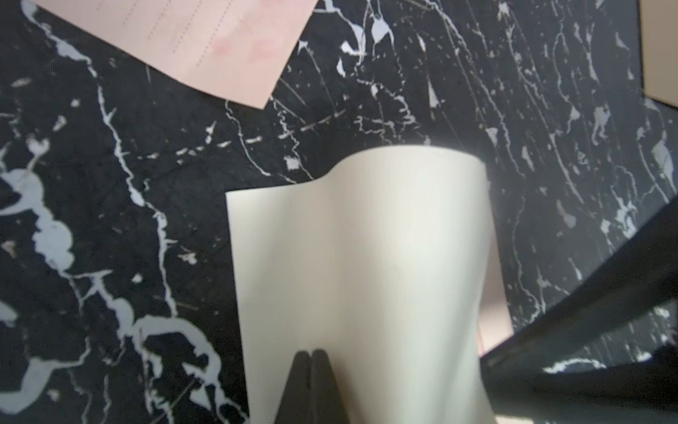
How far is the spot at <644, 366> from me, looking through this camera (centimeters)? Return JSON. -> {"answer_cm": 9.3}
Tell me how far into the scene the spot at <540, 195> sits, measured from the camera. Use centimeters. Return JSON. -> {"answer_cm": 14.7}
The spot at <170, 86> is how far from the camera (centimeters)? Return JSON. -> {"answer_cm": 9.2}
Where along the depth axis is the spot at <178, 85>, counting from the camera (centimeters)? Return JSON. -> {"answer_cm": 9.3}
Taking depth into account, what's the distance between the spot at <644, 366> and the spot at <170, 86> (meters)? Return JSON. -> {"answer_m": 0.151}
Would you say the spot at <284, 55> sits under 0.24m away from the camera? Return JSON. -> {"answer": true}
